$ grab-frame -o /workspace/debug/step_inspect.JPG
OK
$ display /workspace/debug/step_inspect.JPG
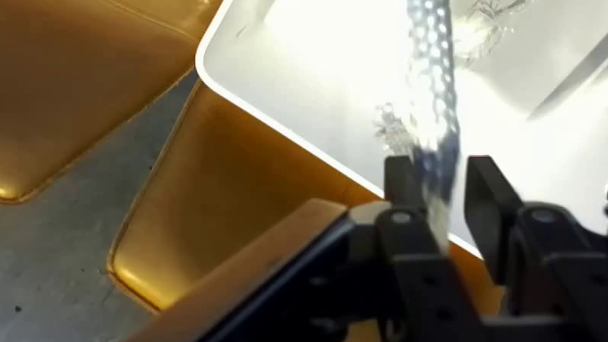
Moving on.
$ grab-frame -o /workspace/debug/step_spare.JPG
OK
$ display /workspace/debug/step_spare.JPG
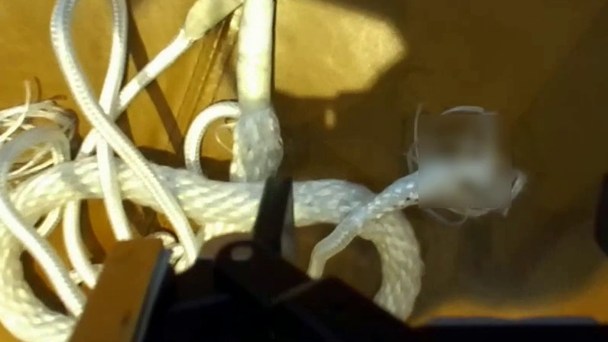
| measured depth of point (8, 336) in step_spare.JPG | 0.28 m. |
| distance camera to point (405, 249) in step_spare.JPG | 0.22 m. |
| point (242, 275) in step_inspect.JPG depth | 0.11 m. |
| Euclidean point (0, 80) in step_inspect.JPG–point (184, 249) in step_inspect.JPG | 0.21 m. |
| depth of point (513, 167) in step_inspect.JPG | 0.62 m. |
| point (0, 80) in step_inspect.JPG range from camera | 0.48 m. |
